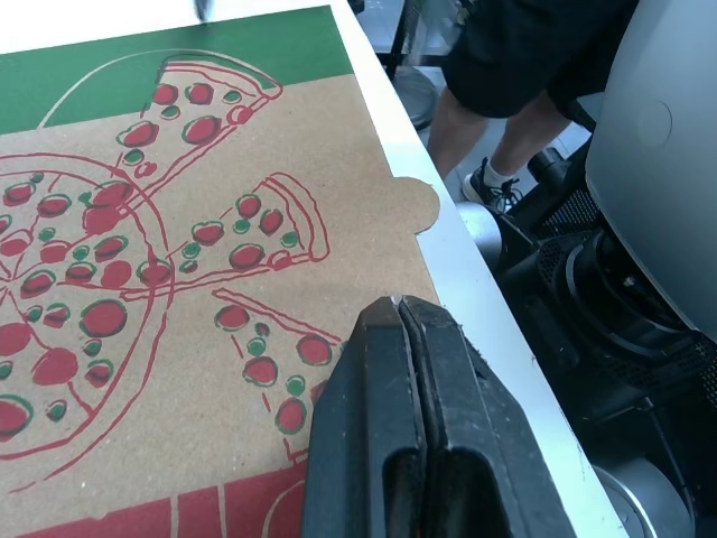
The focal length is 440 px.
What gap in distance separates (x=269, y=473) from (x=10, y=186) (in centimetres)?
12.5

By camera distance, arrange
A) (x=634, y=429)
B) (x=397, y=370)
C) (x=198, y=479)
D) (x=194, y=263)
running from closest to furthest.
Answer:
1. (x=397, y=370)
2. (x=198, y=479)
3. (x=194, y=263)
4. (x=634, y=429)

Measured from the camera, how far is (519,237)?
13.95 inches

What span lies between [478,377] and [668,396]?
0.29 m

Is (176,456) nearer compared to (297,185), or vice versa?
(176,456)

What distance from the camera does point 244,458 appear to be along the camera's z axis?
0.293 ft

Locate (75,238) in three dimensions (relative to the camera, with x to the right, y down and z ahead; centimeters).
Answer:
(-7.9, -0.9, 12.1)

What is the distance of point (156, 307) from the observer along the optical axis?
0.356ft

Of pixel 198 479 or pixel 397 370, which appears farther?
pixel 198 479

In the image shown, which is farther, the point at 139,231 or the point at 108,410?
the point at 139,231

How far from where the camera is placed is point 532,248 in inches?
13.61

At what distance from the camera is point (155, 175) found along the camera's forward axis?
0.443ft

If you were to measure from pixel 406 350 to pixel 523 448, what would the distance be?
2.2 cm

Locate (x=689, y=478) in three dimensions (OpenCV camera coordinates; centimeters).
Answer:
(22.6, 14.3, 30.0)

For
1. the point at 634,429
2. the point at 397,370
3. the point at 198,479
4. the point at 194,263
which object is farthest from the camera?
the point at 634,429

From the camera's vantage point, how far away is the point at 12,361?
0.10 m

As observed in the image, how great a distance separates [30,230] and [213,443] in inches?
3.31

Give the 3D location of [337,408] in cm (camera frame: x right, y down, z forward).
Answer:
(-0.3, 2.0, 6.4)

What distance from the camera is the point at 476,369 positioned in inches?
2.66

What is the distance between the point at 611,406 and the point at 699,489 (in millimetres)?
90

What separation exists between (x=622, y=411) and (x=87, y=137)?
345 mm

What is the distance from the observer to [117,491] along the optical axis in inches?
3.33

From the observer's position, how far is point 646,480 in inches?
11.78
